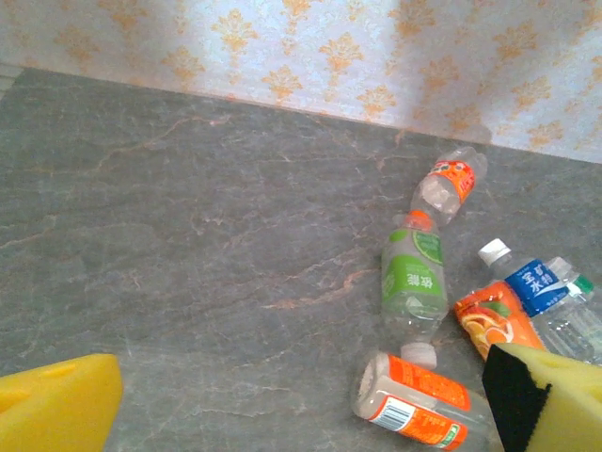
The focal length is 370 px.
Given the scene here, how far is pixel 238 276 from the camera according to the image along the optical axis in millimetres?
396

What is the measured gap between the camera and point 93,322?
0.34m

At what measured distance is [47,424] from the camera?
0.07m

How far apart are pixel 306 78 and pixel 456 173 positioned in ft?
0.81

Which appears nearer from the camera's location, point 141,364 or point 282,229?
point 141,364

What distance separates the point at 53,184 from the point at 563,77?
0.68 m

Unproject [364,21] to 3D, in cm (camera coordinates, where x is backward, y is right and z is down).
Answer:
(-46.0, 8.5, -25.7)

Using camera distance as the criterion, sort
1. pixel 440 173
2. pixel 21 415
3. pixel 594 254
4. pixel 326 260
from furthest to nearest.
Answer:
1. pixel 594 254
2. pixel 440 173
3. pixel 326 260
4. pixel 21 415

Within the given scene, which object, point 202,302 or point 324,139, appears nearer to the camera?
point 202,302

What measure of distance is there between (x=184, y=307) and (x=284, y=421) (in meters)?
0.14

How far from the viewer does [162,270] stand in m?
0.38

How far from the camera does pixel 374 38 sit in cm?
47.7

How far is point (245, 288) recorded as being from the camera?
15.36 inches

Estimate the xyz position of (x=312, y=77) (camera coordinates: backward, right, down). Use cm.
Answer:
(-52.7, 2.3, -21.3)

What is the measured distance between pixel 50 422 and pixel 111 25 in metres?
0.54

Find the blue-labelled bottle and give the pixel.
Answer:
(534, 282)

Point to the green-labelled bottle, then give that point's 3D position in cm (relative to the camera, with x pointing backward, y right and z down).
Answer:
[412, 282], at (-36.5, 11.5, 5.5)

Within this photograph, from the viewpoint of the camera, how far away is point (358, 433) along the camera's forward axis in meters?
0.33

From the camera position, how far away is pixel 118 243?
391mm
